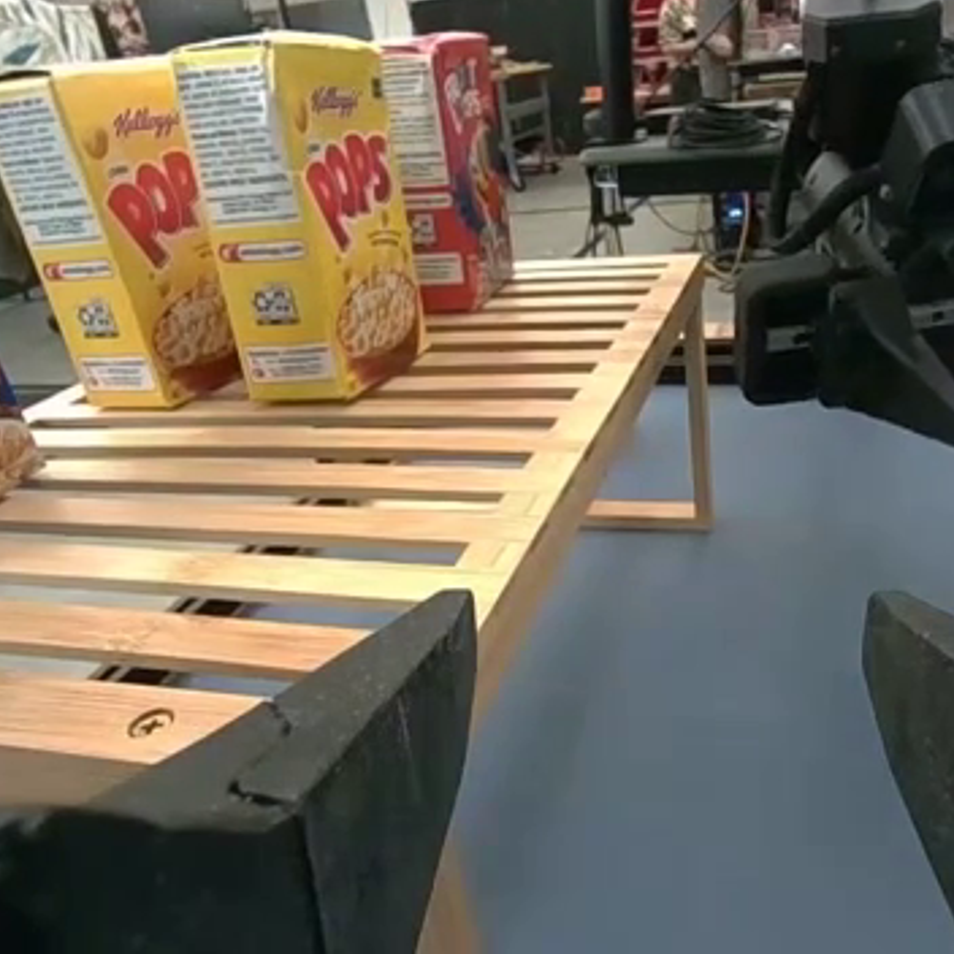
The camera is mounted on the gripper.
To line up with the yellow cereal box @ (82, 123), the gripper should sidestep left.
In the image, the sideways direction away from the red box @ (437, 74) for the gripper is right.
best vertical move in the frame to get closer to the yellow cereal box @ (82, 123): up
